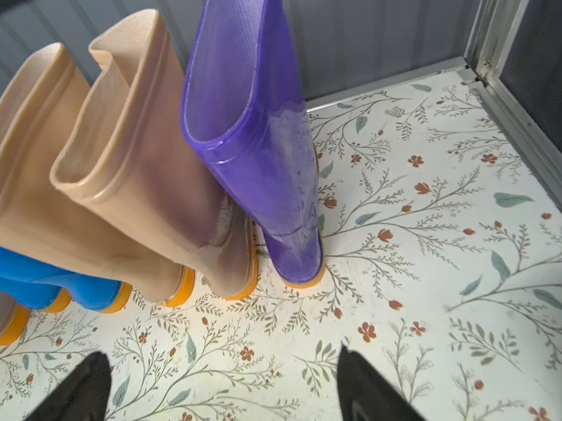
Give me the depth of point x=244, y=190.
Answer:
172 mm
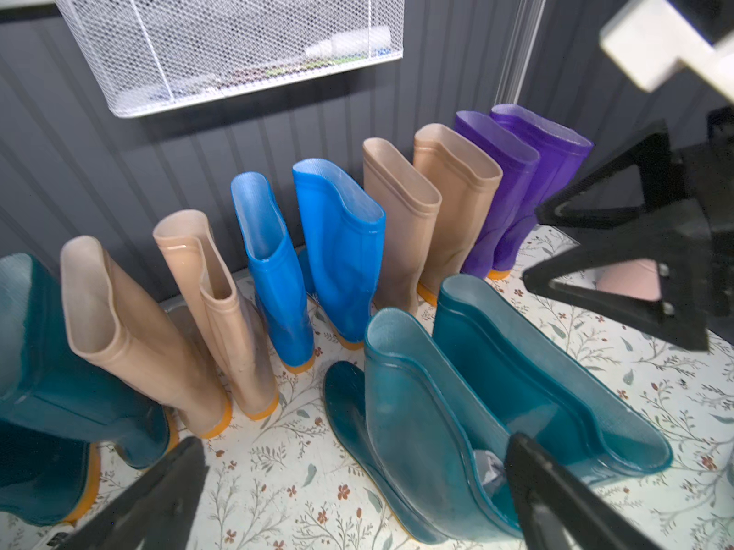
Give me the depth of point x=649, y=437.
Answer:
189 mm
